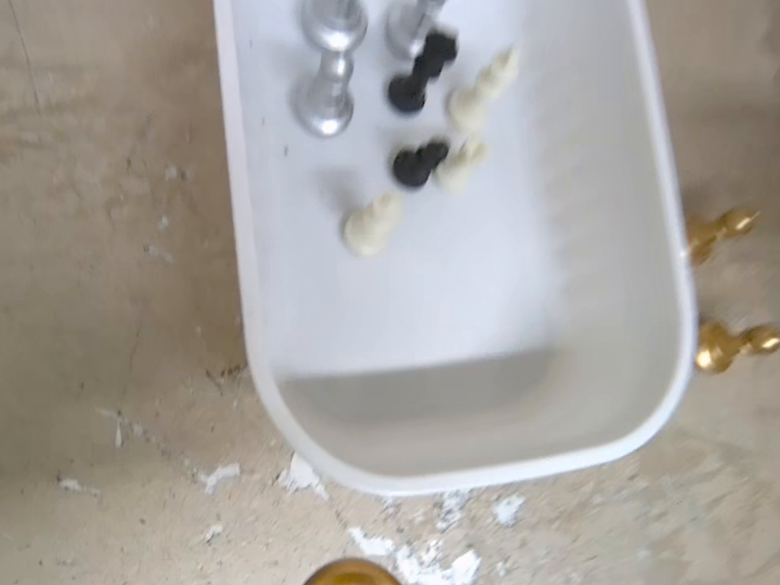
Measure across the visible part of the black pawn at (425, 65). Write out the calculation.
Real size ≈ 3.9 cm
Opposite edges: (397, 109), (446, 34)
Size in the image = √((446 - 397)² + (109 - 34)²) = 90 px
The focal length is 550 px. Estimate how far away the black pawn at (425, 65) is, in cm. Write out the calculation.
Distance = focal length · real size / size in the image = 550 · 3.9 / 90 = 23.8 cm
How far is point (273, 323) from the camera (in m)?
0.226
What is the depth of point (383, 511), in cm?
23.2
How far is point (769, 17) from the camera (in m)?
0.325
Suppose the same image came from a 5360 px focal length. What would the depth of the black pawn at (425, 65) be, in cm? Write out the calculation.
Distance = focal length · real size / size in the image = 5360 · 3.9 / 90 = 232.3 cm
